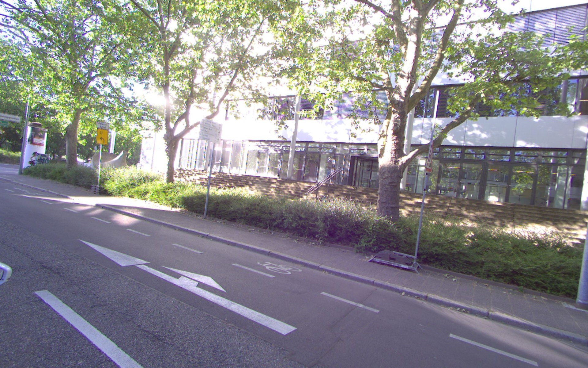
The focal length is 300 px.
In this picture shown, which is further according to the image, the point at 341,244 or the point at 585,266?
the point at 341,244

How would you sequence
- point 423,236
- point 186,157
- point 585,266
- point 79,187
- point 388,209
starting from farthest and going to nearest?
point 186,157 > point 79,187 > point 388,209 > point 423,236 > point 585,266

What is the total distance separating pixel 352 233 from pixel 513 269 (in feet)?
12.4

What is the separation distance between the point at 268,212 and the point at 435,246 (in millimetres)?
5321

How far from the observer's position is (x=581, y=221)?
12.0 m

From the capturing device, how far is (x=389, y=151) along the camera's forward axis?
343 inches

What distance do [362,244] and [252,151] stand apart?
70.8 feet

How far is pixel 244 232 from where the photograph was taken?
9.50 meters

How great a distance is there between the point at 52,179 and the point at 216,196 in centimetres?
1389

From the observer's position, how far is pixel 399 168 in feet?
28.1

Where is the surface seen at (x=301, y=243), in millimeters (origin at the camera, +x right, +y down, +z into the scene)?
(189, 1457, 8894)

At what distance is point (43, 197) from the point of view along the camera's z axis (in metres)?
12.6

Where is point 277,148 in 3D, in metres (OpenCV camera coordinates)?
(-1.85, -4.43, 31.72)

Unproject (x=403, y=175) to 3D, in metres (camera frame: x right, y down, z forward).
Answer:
(3.08, -0.45, 8.63)

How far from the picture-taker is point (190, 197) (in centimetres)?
1223

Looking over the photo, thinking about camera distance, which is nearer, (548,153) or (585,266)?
(585,266)

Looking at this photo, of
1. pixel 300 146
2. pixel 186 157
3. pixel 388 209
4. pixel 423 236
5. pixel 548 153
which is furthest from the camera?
pixel 186 157

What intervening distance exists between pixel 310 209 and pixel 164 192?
7.28 metres

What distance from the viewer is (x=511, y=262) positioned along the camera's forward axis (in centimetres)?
668

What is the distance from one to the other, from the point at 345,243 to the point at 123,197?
11.4 meters

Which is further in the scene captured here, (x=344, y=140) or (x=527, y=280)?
(x=344, y=140)

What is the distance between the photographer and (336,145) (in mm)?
23304

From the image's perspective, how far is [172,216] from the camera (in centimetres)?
1115
